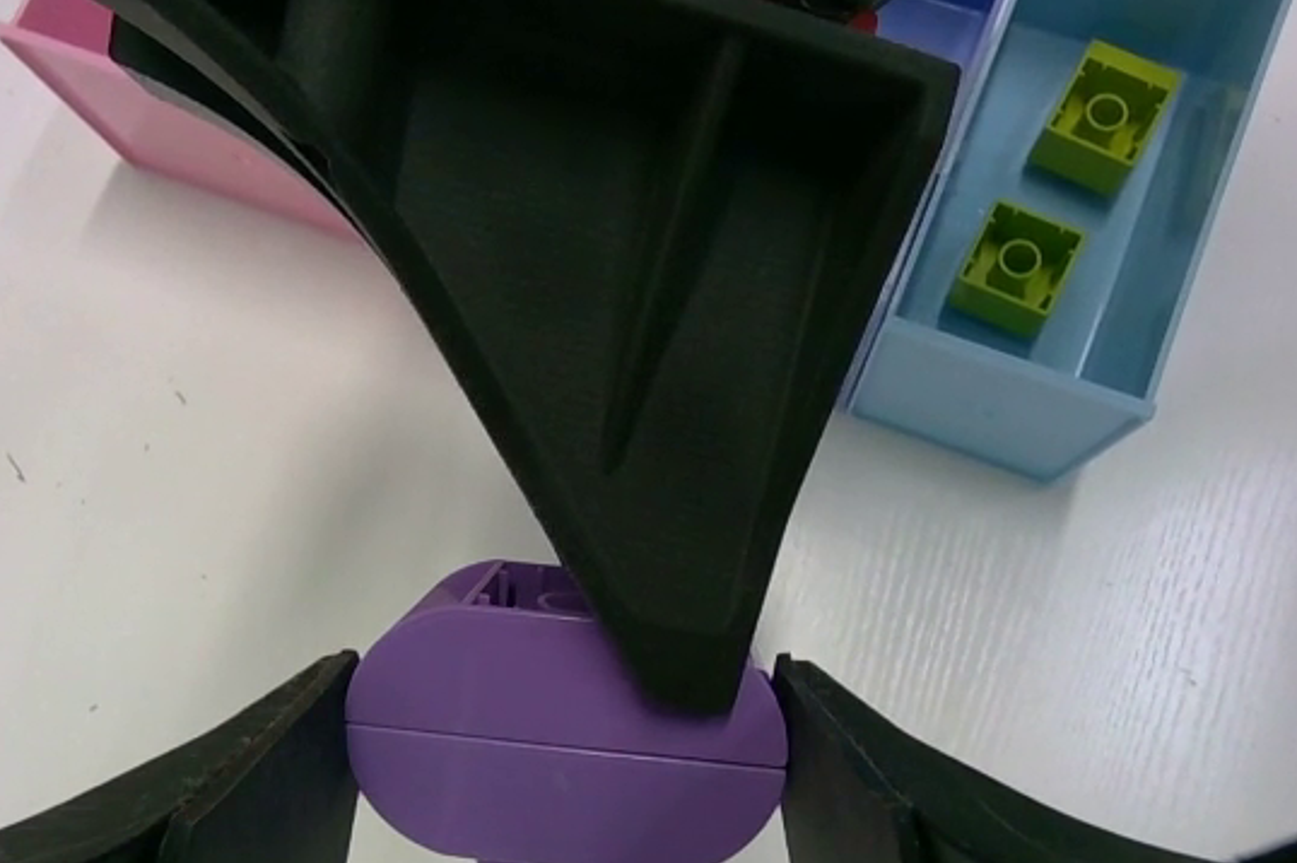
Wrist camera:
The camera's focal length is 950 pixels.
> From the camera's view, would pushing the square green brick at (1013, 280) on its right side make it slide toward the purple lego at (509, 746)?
yes
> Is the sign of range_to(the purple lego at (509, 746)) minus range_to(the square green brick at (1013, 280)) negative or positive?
negative
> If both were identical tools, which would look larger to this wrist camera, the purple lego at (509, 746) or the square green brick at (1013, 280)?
the purple lego
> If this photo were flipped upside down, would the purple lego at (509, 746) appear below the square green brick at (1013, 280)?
no
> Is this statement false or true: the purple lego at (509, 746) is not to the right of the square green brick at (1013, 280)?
true
